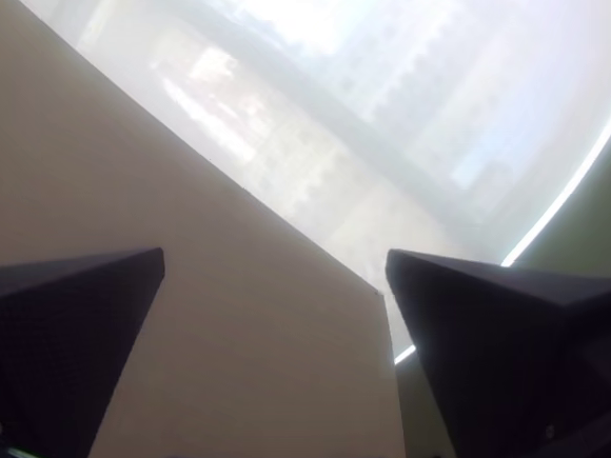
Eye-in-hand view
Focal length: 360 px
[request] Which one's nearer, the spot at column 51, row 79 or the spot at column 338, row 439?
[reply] the spot at column 338, row 439
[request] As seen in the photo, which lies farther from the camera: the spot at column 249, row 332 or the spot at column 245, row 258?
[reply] the spot at column 245, row 258
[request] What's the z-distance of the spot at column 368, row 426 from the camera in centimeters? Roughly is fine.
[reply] about 33 cm
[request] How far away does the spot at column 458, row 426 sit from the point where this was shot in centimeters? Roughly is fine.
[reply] about 7 cm
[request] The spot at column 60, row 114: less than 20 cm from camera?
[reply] no
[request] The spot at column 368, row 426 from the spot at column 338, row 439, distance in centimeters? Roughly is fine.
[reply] about 5 cm
